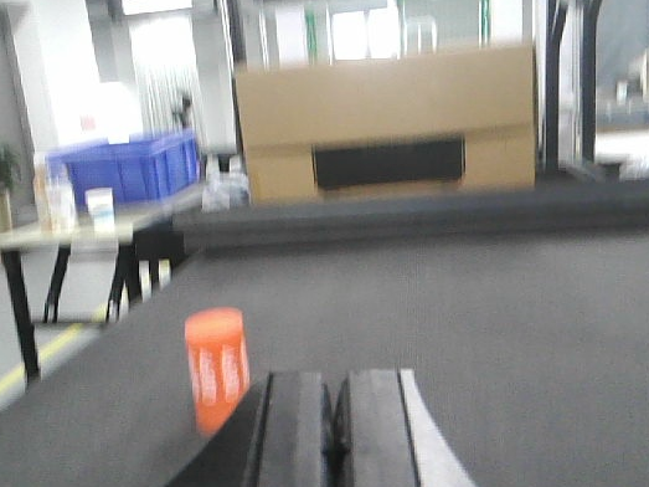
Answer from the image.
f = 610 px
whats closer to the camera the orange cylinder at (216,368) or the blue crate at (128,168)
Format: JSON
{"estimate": "orange cylinder"}

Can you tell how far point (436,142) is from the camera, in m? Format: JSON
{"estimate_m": 0.975}

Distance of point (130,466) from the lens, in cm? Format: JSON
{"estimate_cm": 42.4}

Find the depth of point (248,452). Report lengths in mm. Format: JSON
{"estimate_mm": 88}

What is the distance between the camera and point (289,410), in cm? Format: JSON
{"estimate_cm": 9.8}

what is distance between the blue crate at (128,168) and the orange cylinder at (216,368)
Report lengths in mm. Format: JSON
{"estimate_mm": 1337}

